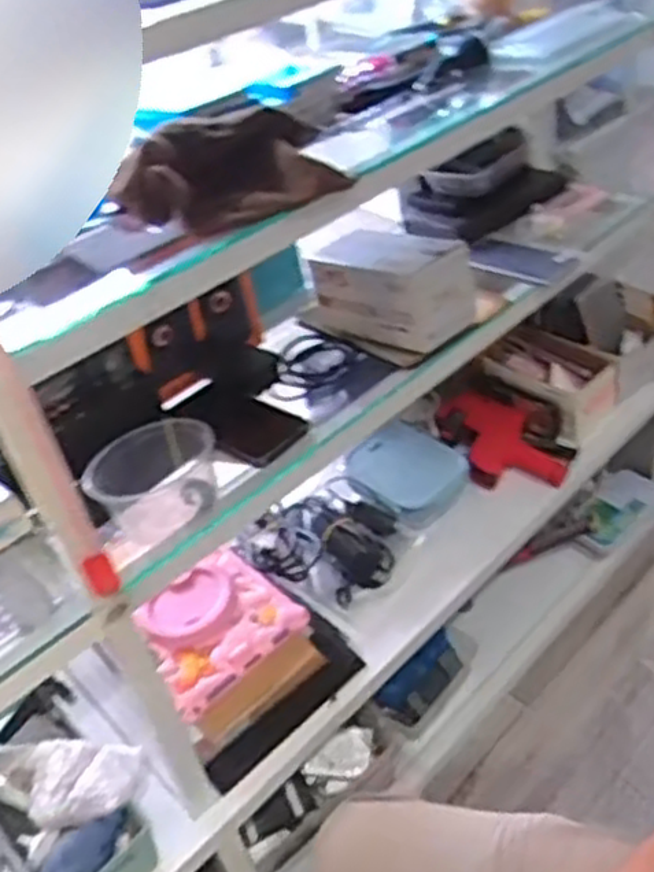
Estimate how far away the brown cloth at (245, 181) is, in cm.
78.4
